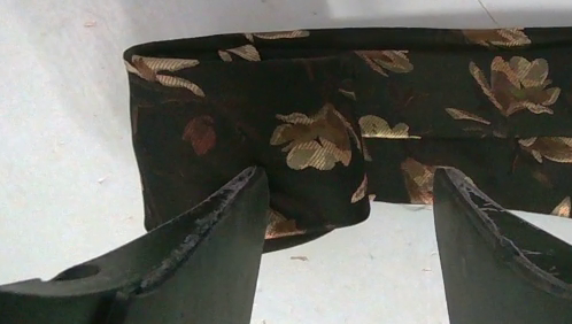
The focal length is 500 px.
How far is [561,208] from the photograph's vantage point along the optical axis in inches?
7.16

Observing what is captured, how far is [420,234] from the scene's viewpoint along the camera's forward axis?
202 millimetres

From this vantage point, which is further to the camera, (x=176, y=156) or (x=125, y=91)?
(x=125, y=91)

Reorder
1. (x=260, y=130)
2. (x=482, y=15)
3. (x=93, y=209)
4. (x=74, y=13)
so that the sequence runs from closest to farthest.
(x=260, y=130)
(x=482, y=15)
(x=74, y=13)
(x=93, y=209)

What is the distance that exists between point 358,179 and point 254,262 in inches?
1.64

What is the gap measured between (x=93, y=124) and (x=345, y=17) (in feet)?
0.374

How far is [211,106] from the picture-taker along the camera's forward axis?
0.151 metres

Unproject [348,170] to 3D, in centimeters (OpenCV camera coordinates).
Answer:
(2.0, 0.3, 15.2)

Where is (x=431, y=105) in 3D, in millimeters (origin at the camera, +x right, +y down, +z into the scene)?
(54, -21, 176)

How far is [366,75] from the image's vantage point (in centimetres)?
17.8

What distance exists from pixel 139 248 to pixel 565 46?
15.1cm

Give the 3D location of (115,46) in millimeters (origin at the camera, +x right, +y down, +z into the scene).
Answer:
(-67, -47, 205)

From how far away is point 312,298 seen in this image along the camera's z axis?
22.0 cm

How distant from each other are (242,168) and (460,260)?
70 millimetres

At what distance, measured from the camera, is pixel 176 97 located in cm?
15.3

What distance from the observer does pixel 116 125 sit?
215 mm

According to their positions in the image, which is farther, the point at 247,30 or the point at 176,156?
the point at 247,30

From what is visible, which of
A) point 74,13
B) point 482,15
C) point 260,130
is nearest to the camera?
point 260,130

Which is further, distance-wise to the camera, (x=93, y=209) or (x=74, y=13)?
(x=93, y=209)

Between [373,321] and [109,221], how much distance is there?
12.3 cm

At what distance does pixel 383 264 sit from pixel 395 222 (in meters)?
0.020

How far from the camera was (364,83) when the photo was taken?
17.9 centimetres

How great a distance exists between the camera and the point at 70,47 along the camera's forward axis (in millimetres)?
209
